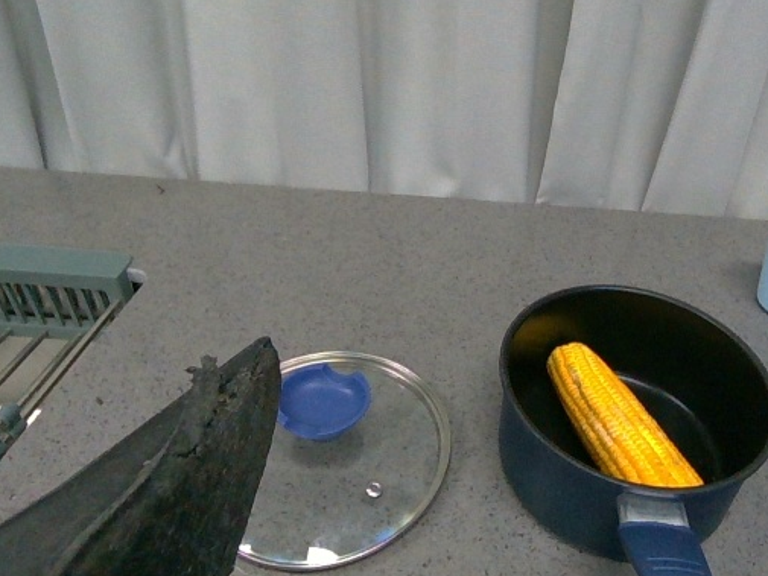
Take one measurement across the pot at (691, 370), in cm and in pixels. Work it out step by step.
Actual span ≈ 17.9 cm
Opposite edges: (583, 547), (672, 298)
Span in pixels = √((672 - 583)² + (547 - 298)²) = 264 px
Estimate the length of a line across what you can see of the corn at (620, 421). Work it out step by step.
Actual span ≈ 4.3 cm
Opposite edges: (587, 448), (641, 406)
Span in pixels = √((641 - 587)² + (448 - 406)²) = 68 px
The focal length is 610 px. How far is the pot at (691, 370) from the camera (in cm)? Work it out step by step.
Depth = focal length · actual span / span in pixels = 610 · 17.9 / 264 = 41.4 cm
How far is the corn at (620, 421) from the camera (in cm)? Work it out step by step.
Depth = focal length · actual span / span in pixels = 610 · 4.3 / 68 = 38.6 cm
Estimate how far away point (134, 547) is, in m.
0.06
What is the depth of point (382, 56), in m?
0.63
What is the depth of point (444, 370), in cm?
48.1
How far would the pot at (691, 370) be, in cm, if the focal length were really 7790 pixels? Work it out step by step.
Depth = focal length · actual span / span in pixels = 7790 · 17.9 / 264 = 528.2 cm
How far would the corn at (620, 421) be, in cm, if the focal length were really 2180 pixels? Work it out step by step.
Depth = focal length · actual span / span in pixels = 2180 · 4.3 / 68 = 137.9 cm
